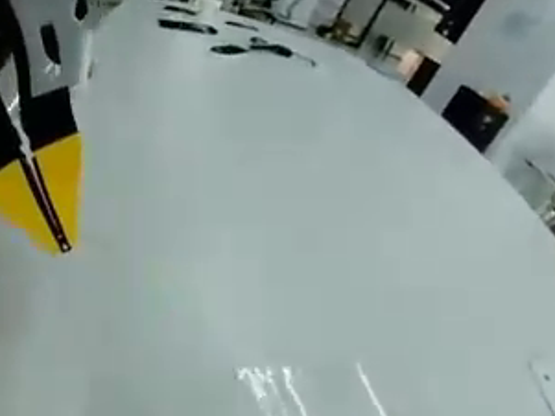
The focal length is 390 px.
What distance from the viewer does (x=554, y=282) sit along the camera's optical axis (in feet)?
2.133

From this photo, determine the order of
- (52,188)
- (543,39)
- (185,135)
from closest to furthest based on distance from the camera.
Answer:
1. (52,188)
2. (185,135)
3. (543,39)

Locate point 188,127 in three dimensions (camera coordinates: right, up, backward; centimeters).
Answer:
(-10.8, 10.4, -47.1)

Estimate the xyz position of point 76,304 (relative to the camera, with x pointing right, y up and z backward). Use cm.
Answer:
(-13.0, -5.4, -22.0)

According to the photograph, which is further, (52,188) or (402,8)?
(402,8)

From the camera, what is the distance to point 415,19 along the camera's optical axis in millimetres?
5531

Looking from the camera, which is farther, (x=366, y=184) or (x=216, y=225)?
(x=366, y=184)

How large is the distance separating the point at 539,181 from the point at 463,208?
2.329m

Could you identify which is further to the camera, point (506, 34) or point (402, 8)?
point (402, 8)

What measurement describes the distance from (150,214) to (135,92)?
27.2cm

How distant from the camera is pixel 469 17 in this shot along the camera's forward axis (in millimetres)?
2643

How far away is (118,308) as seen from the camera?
0.231 metres

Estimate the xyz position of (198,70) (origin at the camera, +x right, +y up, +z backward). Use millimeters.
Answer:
(-140, 256, -667)

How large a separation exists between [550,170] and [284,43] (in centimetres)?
193.7

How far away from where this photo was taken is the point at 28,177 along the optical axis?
0.150 meters

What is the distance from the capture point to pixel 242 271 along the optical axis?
30.4 centimetres

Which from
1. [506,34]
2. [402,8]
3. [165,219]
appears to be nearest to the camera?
[165,219]

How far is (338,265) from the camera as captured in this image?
0.360m

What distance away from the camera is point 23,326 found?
19.1cm

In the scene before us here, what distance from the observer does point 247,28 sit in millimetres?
1238

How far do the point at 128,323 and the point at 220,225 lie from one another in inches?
5.30

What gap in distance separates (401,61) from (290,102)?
5867 millimetres

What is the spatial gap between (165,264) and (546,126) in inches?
108.11
